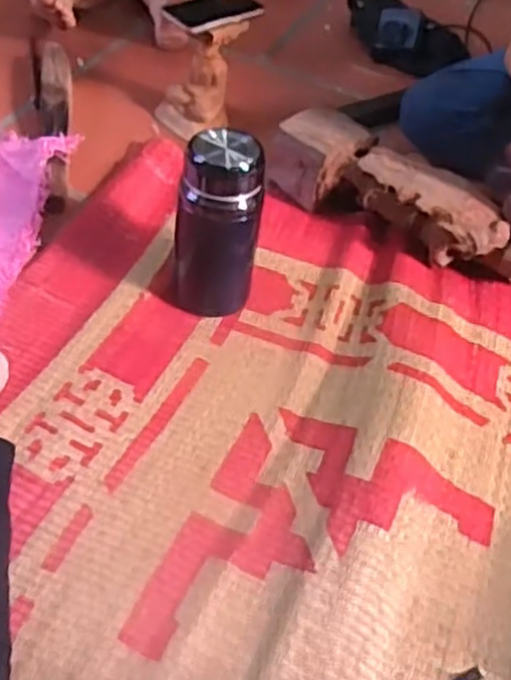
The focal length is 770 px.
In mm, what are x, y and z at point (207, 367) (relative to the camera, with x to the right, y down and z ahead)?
(-56, 32, 880)

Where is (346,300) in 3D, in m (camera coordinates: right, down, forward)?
(0.114, -0.050, 0.966)

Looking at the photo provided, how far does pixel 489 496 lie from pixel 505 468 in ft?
0.147

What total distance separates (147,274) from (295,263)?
19.9cm

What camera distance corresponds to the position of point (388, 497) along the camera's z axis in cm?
74.3

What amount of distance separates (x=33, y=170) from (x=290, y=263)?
1.220 feet

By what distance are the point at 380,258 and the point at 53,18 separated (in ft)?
2.295

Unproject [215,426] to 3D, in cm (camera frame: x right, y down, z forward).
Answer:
(-4.3, 9.3, 82.3)

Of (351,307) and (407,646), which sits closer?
(407,646)

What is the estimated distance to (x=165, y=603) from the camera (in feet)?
2.251

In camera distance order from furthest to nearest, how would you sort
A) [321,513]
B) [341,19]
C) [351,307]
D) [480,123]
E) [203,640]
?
[341,19] > [480,123] > [351,307] > [321,513] > [203,640]

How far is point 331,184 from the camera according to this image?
1053mm

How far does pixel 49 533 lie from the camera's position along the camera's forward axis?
72.0 cm

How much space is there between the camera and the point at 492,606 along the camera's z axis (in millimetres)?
723

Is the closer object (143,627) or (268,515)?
(143,627)

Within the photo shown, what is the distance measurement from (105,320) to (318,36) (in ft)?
2.712

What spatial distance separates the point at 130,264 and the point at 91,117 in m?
0.350

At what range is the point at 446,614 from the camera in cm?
70.9

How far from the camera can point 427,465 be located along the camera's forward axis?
0.787 m

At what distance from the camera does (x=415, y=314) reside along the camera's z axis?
3.055ft

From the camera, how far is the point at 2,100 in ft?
3.940

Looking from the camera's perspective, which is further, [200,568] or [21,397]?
[21,397]

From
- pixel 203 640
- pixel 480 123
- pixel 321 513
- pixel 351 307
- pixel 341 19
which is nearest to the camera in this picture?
pixel 203 640
